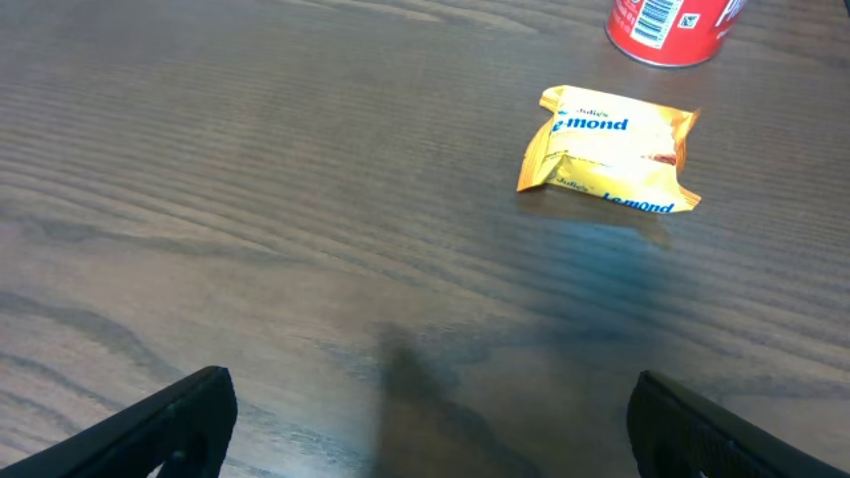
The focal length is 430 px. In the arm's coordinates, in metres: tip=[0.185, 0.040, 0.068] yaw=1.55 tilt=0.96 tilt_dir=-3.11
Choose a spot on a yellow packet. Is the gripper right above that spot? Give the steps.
Yellow packet: pixel (610, 150)
Going straight down, the gripper lands at: (437, 427)
Gap right in the picture ≈ 0.077 m
Gap up in the picture ≈ 0.111 m
Picture right, in the arm's axes = (cos(yaw), sin(yaw)) = (cos(1.55), sin(1.55)) = (0.021, 1.000)
Picture up, in the arm's axes = (-sin(yaw), cos(yaw)) = (-1.000, 0.021)
Move = gap right · picture right + gap up · picture up = 0.077 · (0.021, 1.000) + 0.111 · (-1.000, 0.021) = (-0.109, 0.079) m
Goal = tip + move = (0.185, 0.040) + (-0.109, 0.079) = (0.076, 0.119) m
Length of the move = √((-0.109)² + 0.079²) = 0.135 m
Lined up (within 0.02 m)? 0.135 ≥ 0.02, so no
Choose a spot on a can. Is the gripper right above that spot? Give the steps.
Can: pixel (664, 31)
Going straight down, the gripper lands at: (437, 427)
Gap right in the picture ≈ 0.121 m
Gap up in the picture ≈ 0.192 m
Picture right, in the arm's axes = (cos(yaw), sin(yaw)) = (cos(1.55), sin(1.55)) = (0.021, 1.000)
Picture up, in the arm's axes = (-sin(yaw), cos(yaw)) = (-1.000, 0.021)
Move = gap right · picture right + gap up · picture up = 0.121 · (0.021, 1.000) + 0.192 · (-1.000, 0.021) = (-0.189, 0.125) m
Goal = tip + move = (0.185, 0.040) + (-0.189, 0.125) = (-0.004, 0.165) m
Length of the move = √((-0.189)² + 0.125²) = 0.227 m
Lined up (within 0.02 m)? 0.227 ≥ 0.02, so no
